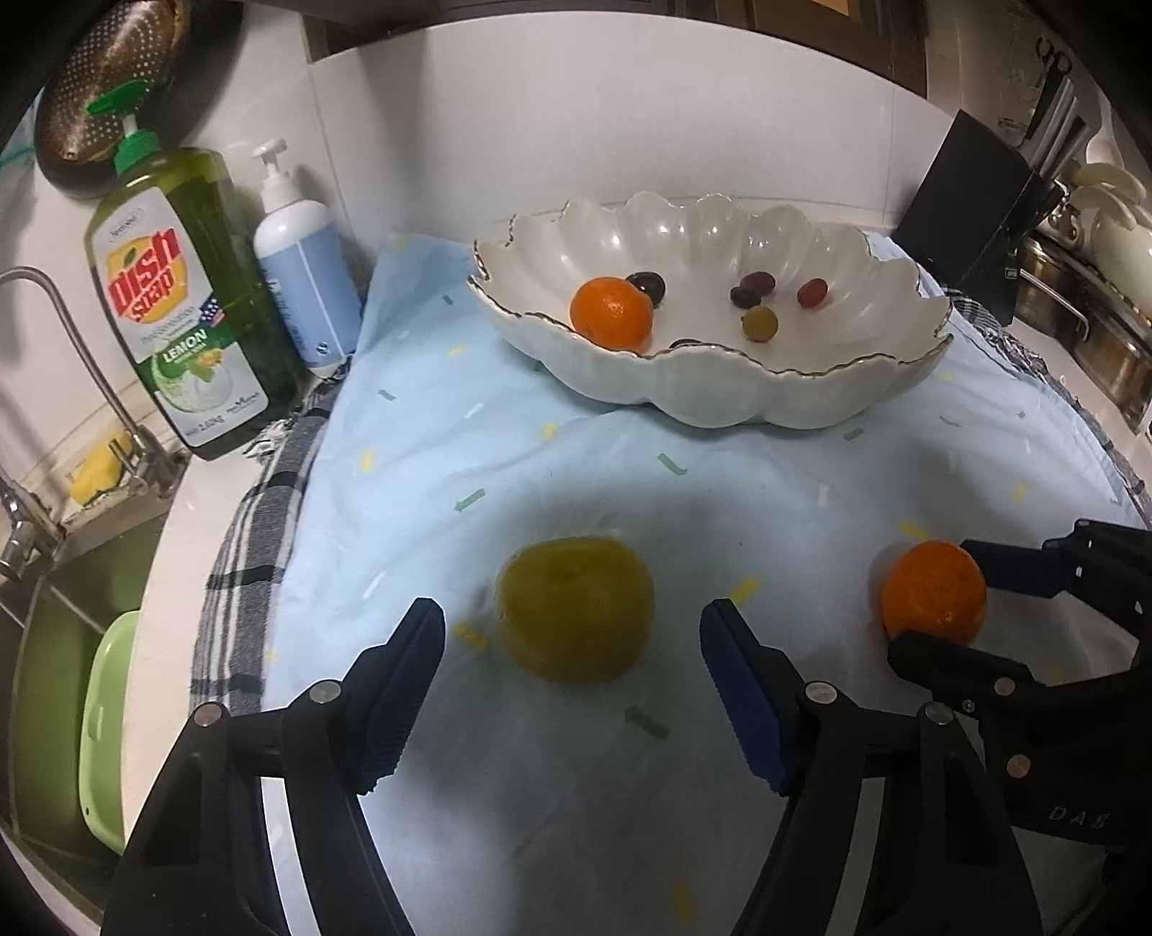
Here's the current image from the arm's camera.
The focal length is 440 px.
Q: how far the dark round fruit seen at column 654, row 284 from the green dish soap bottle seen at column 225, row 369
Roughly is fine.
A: 289 mm
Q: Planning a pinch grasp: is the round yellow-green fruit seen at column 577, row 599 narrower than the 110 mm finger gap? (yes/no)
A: yes
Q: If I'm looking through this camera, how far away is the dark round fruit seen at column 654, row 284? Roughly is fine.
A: 270 mm
